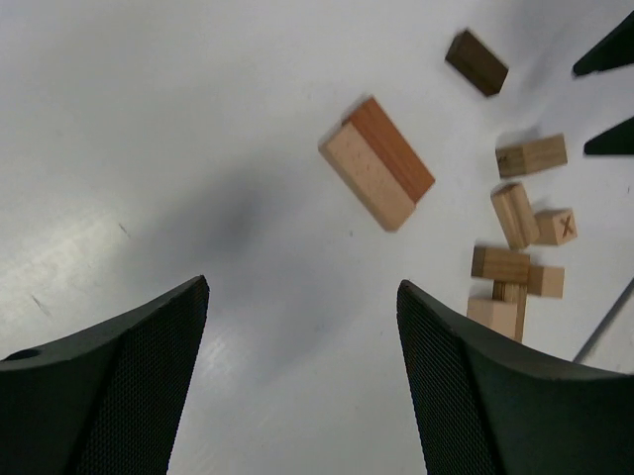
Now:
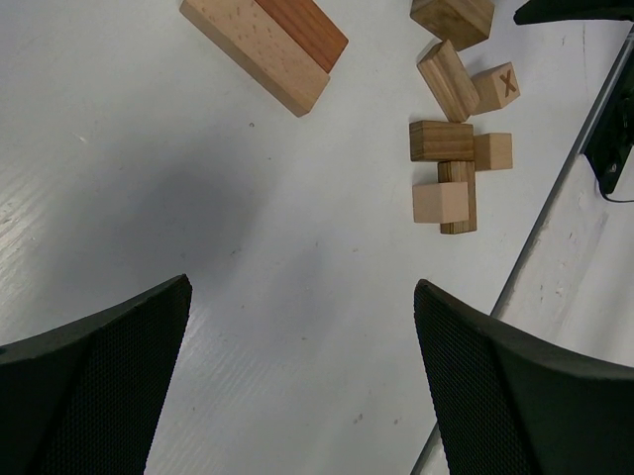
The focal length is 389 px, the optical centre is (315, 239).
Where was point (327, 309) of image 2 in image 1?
[379, 388]
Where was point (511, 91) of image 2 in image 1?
[569, 232]
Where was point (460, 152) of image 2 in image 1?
[515, 276]
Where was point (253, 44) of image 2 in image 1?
[364, 179]
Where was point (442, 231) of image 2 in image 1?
hidden
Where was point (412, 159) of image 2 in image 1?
[472, 275]
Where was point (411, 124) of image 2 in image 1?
[476, 246]
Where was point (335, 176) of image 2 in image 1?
hidden
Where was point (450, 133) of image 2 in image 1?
[508, 259]
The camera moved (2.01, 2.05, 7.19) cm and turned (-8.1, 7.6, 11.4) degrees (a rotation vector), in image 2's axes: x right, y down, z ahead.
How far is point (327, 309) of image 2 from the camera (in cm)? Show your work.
Match in image 1: (379, 388)
Lens distortion: small
With the camera's turn undone = (379, 388) rotated by (8.1, -7.6, -11.4) degrees = (347, 317)
Disparity in x = 347 - 327 = 20 px
Pixels from centre = 347 - 315 = 32 px
Depth = (focal length · move right - pixels from centre · move ahead) / disparity = (389 · 2.01 - 32 · 7.19) / 20 = (781.89 - 230.08) / 20 = 551.81 / 20 = 27.6 cm
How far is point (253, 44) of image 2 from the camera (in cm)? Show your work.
Match in image 1: (364, 179)
Lens distortion: small
With the camera's turn undone = (364, 179) rotated by (8.1, -7.6, -11.4) degrees = (294, 118)
Disparity in y = 118 - 44 = 74 px
Pixels from centre = 118 - 239 = -121 px
Depth = (focal length · move down - pixels from centre · move ahead) / disparity = (389 · 2.05 - (-121) · 7.19) / 74 = (797.45 - (-869.99)) / 74 = 1667.44 / 74 = 22.5 cm
